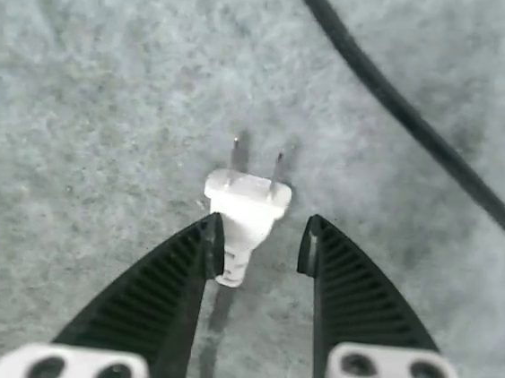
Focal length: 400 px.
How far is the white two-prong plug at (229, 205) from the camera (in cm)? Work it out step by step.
Physical span ≈ 2.4 cm
Endpoints: (204, 190), (270, 230)
Apparent span = √((270 - 204)² + (230 - 190)²) = 77 px
Depth = focal length × physical span / apparent span = 400 × 2.4 / 77 = 12.5 cm
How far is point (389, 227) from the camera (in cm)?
13.7
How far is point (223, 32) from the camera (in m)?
0.107
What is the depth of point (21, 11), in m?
0.102
